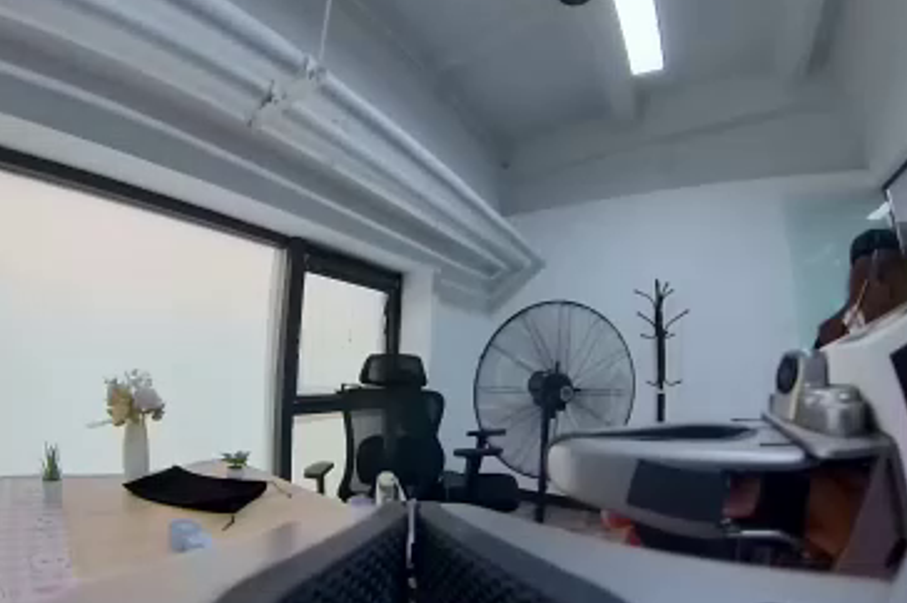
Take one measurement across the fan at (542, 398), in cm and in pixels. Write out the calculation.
Actual span ~ 76.4 cm
Edges: (498, 449), (609, 321)
Span in the image = sqrt((609 - 498)**2 + (449 - 321)**2) = 169 px
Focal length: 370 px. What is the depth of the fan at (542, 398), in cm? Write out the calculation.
Distance = focal length * actual span / span in the image = 370 * 76.4 / 169 = 167.3 cm
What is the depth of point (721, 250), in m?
2.31
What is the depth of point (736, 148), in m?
2.27
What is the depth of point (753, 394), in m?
2.08
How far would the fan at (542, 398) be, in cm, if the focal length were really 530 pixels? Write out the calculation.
Distance = focal length * actual span / span in the image = 530 * 76.4 / 169 = 239.6 cm
